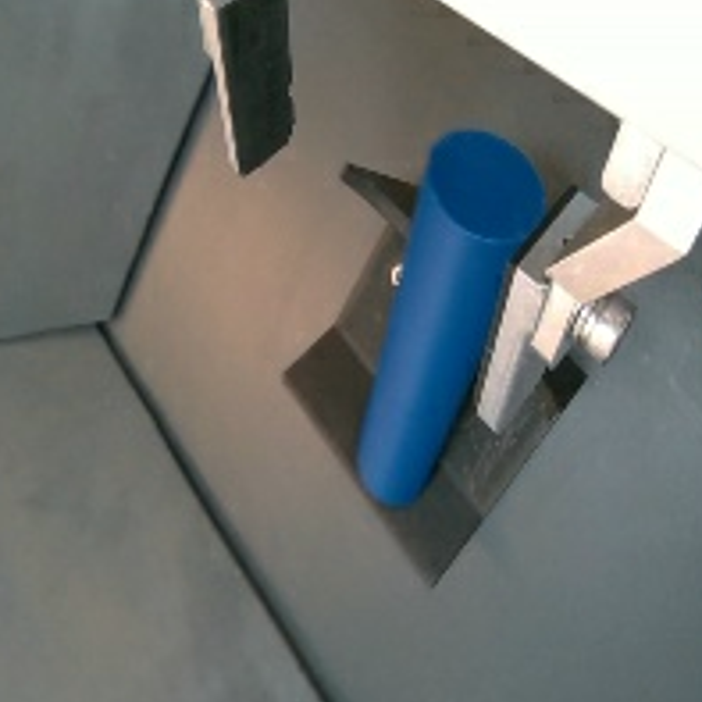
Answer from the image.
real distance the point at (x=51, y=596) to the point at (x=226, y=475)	13.1cm.
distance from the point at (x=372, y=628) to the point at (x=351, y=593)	2.1cm.
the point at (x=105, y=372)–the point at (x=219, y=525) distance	13.0cm.
